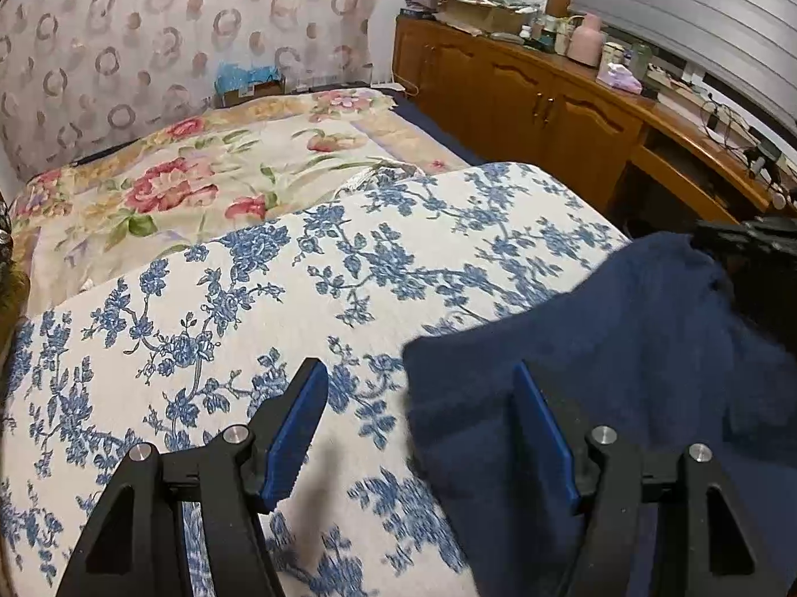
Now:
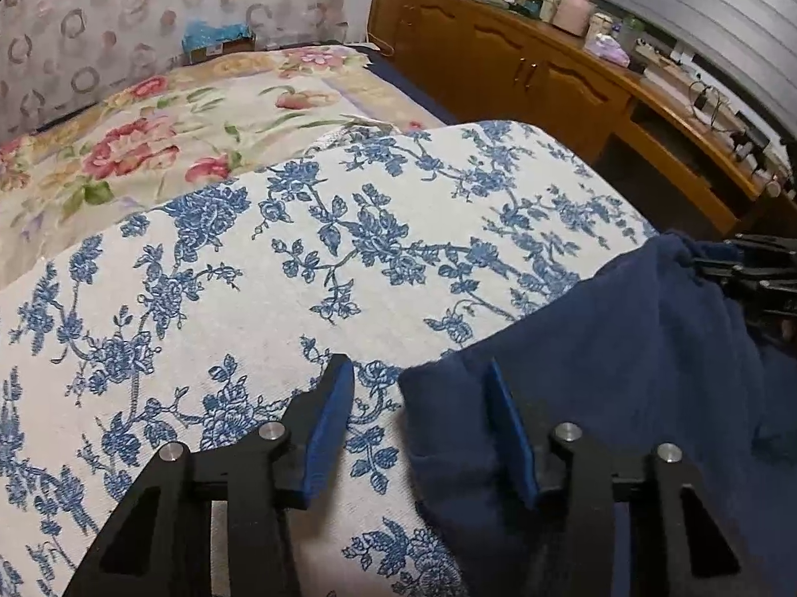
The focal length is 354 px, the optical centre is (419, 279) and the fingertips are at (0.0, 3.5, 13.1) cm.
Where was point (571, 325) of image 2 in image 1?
[539, 325]
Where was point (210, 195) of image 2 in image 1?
[258, 231]
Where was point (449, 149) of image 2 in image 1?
[452, 192]
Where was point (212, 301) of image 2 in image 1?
[261, 310]
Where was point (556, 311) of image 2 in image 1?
[530, 314]
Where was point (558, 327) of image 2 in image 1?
[525, 327]
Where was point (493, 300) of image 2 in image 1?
[479, 311]
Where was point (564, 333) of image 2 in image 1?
[530, 333]
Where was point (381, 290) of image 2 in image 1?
[390, 303]
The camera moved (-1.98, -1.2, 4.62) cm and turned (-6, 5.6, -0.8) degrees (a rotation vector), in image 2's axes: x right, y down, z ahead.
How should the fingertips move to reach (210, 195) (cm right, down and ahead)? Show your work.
Match in image 1: (258, 231)
Lens distortion: too large to triangulate
Depth by eye ≈ 16.4 cm
Right of the camera ≈ -11.4 cm
Down from the camera ≈ -4.5 cm
Offset = (right, down, depth) - fingertips = (-11.4, -4.5, 16.4) - (0.0, 3.5, 13.1) = (-11.4, -8.0, 3.3) cm
Would the fingertips close on that exact spot? no
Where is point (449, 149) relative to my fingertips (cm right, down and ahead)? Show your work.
Match in image 1: (452, 192)
Lens distortion: small
Without the rotation = (452, 192) rotated by (6, -5.6, 0.8) degrees = (419, 152)
Parallax in x = 419 - 449 = -30 px
Pixels from centre = 419 - 419 = 0 px
Depth = (focal length * move right - pixels from centre * move ahead) / parallax = (354 * (-1.98) - 0 * 4.62) / (-30) = (-700.92 - 0) / (-30) = -700.92 / (-30) = 23.4 cm
Right of the camera ≈ 2.0 cm
Down from the camera ≈ -9.0 cm
Offset = (right, down, depth) - fingertips = (2.0, -9.0, 23.4) - (0.0, 3.5, 13.1) = (2.0, -12.5, 10.3) cm
Would the fingertips close on that exact spot? no
